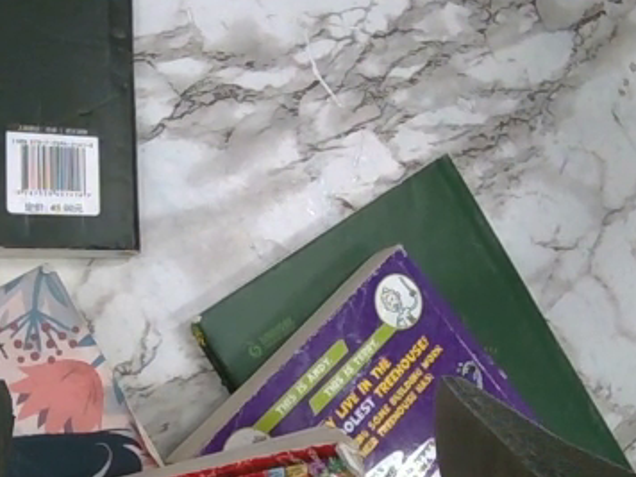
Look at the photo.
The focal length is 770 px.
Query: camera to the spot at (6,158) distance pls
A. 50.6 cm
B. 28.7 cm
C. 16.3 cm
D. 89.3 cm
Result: B
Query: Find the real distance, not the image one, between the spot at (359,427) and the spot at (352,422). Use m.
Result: 0.004 m.
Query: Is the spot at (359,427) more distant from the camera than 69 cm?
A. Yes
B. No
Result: B
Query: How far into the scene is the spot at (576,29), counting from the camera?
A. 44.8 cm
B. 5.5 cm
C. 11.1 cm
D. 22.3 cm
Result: A
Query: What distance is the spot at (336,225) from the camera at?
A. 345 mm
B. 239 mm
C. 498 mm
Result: A
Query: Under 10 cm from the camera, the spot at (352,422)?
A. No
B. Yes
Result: A
